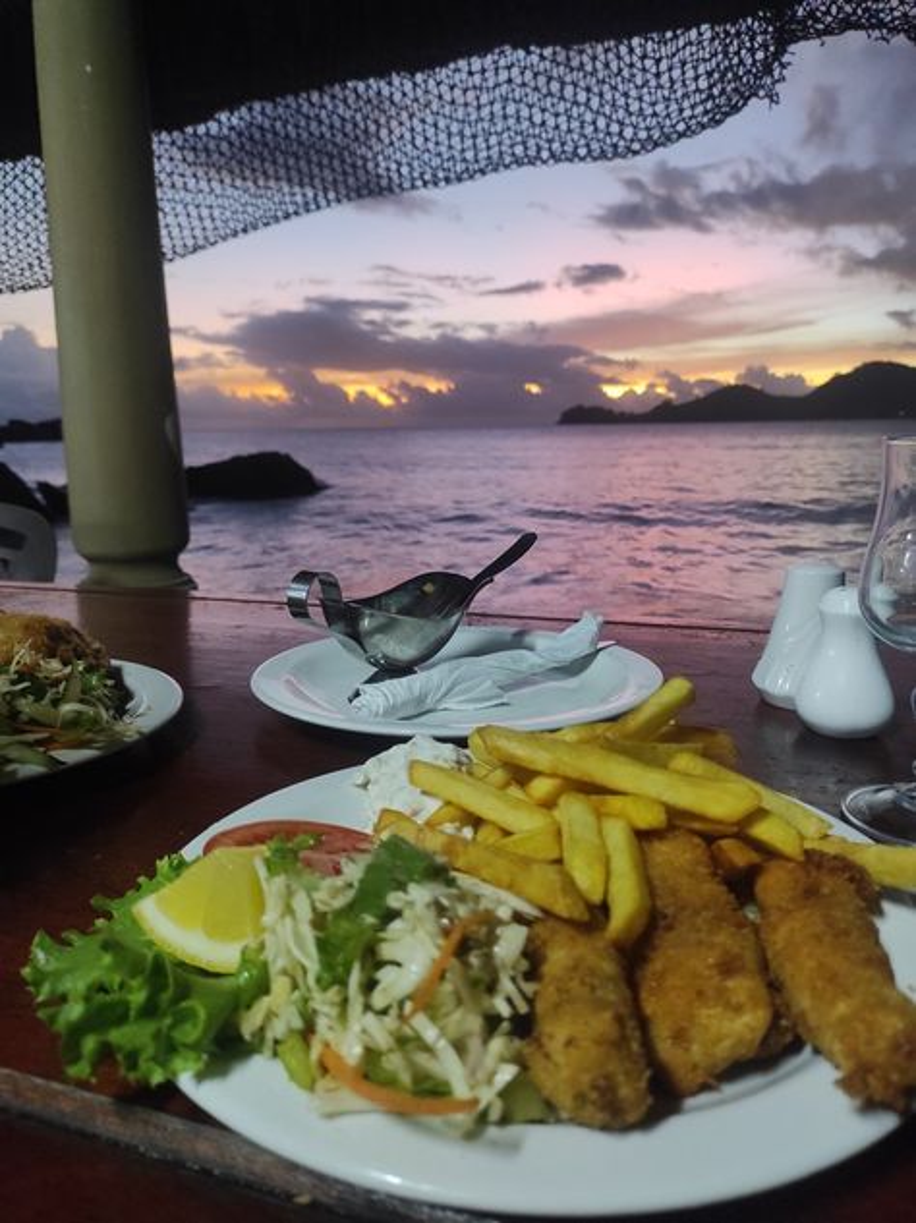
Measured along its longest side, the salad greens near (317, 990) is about 14.2 centimetres.
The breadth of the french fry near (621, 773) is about 1.2 centimetres.
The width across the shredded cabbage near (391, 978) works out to 7.6 centimetres.
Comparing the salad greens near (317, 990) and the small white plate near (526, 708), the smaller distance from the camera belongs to the salad greens.
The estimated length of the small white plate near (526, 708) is 20.2 centimetres.
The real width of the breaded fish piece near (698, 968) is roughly 3.9 centimetres.
